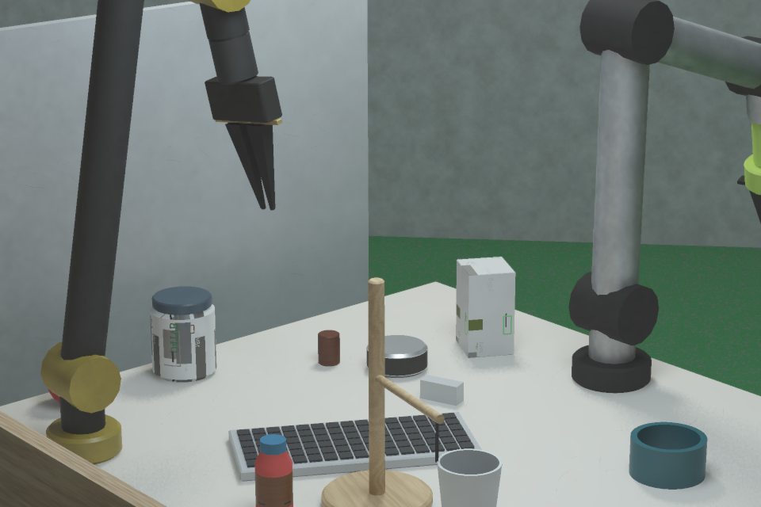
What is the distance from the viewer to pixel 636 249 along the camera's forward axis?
2422 millimetres

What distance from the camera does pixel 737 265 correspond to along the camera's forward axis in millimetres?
5306

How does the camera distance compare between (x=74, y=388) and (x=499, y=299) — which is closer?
(x=74, y=388)

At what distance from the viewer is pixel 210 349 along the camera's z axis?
2498 millimetres

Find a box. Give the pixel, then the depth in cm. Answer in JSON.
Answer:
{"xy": [485, 306], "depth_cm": 256.0}

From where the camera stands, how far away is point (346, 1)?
288.3 cm

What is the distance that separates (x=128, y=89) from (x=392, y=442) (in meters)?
0.541

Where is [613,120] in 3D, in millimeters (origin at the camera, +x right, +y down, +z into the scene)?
(303, -173, 2363)

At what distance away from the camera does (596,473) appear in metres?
2.206

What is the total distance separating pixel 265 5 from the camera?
277.8cm

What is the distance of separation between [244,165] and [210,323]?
0.868 ft

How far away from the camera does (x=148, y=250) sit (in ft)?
8.985

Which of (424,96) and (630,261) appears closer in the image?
(630,261)

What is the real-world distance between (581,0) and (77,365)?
132.74 inches

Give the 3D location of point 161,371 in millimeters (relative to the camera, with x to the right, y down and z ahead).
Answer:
(-301, 162, 2493)

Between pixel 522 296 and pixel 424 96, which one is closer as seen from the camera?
pixel 522 296

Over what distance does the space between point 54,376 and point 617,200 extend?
76.4cm

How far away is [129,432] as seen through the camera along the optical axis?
7.637 ft

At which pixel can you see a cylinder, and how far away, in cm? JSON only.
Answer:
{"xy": [329, 348], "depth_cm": 254.0}
